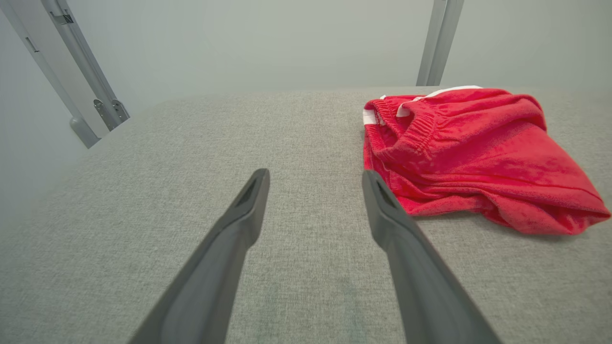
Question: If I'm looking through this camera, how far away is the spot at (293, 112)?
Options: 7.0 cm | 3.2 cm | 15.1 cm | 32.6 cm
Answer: 32.6 cm

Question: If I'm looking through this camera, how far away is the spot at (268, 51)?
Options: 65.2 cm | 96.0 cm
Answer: 65.2 cm

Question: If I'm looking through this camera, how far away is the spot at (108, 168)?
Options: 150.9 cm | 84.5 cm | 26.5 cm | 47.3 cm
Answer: 26.5 cm

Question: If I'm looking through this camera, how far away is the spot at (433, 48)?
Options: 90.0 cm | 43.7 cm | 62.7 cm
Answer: 62.7 cm

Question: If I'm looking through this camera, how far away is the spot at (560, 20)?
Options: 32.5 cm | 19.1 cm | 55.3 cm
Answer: 55.3 cm

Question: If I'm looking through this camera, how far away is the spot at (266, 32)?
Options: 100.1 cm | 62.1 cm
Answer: 62.1 cm

